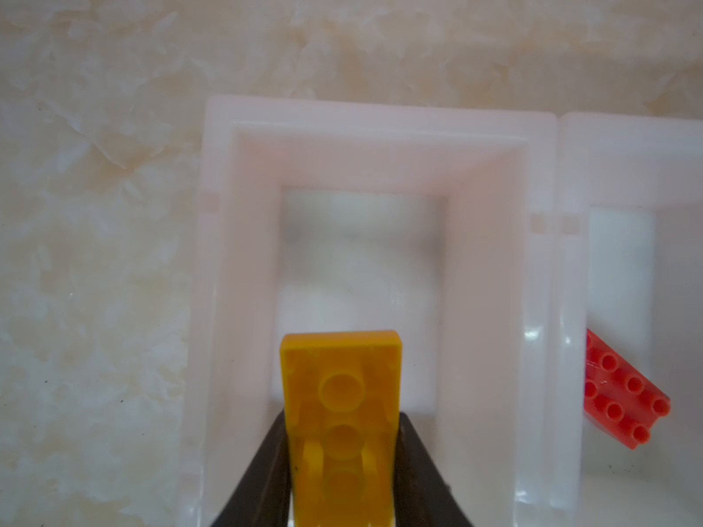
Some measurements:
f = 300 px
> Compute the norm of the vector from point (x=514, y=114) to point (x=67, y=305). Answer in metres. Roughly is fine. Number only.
0.25
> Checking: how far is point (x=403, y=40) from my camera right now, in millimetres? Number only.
179
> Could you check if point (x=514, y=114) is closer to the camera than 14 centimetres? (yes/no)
yes
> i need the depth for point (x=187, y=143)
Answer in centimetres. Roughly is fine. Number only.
18
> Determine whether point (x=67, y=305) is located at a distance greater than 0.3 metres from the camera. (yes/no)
no
